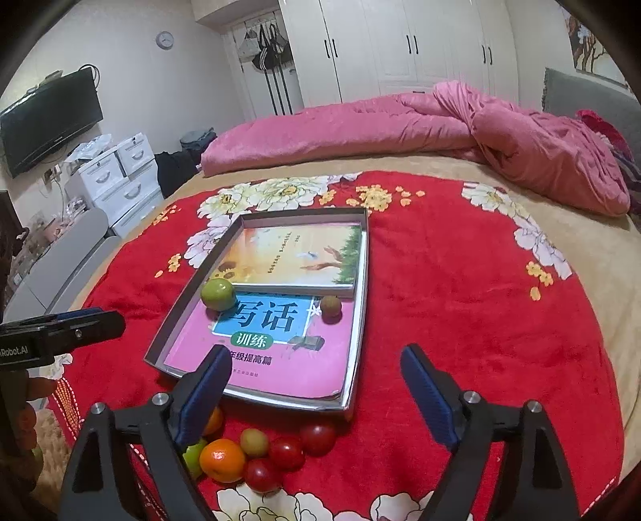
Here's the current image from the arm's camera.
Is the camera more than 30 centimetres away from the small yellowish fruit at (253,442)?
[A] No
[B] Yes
[A]
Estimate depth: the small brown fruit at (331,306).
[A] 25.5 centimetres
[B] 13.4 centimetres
[A]
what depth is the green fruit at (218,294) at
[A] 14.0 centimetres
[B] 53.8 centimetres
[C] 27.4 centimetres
[C]
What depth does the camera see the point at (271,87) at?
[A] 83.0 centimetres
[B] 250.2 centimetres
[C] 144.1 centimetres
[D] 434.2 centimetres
[B]
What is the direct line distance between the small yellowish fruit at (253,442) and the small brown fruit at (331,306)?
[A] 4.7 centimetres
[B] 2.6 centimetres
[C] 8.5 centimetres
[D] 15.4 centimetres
[D]
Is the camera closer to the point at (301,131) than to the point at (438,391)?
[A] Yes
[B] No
[B]
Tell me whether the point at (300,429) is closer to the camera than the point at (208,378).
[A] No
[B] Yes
[A]
